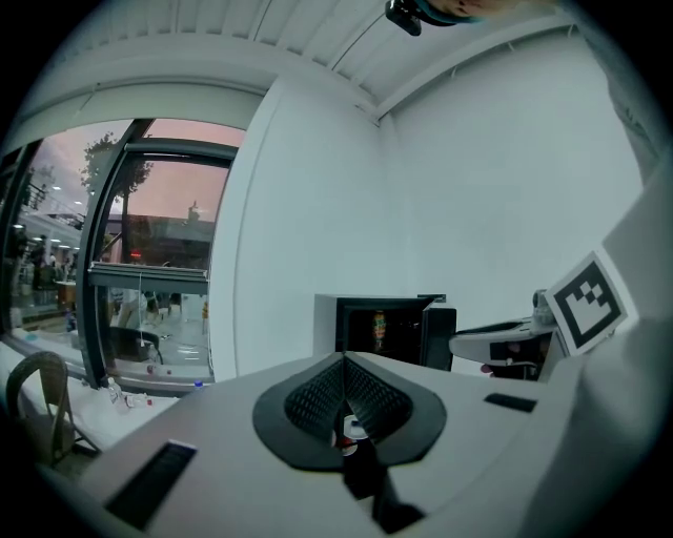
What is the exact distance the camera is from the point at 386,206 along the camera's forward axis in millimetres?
1046

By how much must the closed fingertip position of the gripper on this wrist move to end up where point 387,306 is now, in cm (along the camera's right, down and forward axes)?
(13.1, 4.9, 32.5)

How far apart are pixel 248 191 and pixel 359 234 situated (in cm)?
61.0

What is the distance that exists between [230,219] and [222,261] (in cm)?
17.4

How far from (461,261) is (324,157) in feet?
3.193

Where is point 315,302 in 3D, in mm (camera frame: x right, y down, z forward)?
(-98, 138, 680)

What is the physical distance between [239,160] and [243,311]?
0.675 metres

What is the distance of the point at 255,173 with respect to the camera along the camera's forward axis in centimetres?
62.1

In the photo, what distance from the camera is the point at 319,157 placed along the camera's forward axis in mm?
802

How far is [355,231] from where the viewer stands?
887 millimetres

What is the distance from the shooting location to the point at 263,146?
64.0 centimetres

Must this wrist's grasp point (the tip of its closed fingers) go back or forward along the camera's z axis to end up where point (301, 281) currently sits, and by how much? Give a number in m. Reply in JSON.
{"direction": "forward", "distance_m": 0.595}

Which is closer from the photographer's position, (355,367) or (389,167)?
(355,367)

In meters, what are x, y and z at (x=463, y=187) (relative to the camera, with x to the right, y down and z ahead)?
(0.719, -0.480, 0.716)

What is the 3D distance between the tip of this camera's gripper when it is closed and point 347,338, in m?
0.304

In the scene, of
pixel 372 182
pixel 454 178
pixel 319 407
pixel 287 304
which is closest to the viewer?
pixel 319 407

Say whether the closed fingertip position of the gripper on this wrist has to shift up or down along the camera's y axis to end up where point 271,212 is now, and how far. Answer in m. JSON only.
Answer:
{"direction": "up", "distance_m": 0.313}

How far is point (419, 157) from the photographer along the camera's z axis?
924 mm

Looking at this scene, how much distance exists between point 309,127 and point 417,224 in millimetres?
921

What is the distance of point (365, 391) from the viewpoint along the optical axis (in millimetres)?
77

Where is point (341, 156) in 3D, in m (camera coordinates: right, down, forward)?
(0.018, -0.733, 0.885)

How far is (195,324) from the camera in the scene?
26.61 inches

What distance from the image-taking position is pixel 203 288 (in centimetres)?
66.0

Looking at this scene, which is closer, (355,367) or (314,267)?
(355,367)

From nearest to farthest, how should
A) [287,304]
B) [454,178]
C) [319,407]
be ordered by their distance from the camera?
[319,407] < [287,304] < [454,178]

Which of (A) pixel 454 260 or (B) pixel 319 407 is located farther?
(A) pixel 454 260

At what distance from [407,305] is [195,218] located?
1103mm
